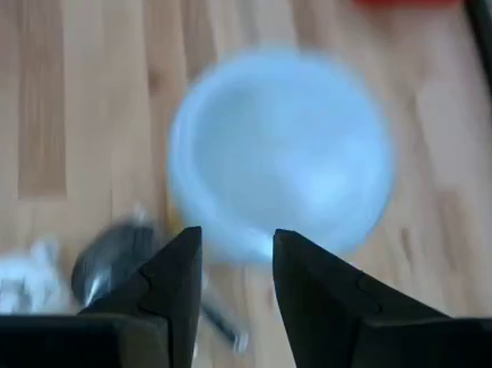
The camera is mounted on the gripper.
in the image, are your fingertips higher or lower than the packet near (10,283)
higher

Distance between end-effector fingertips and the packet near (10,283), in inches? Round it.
approx 10 inches

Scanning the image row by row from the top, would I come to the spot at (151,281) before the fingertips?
no

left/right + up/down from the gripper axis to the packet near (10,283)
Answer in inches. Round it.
left by 7 inches; down by 5 inches

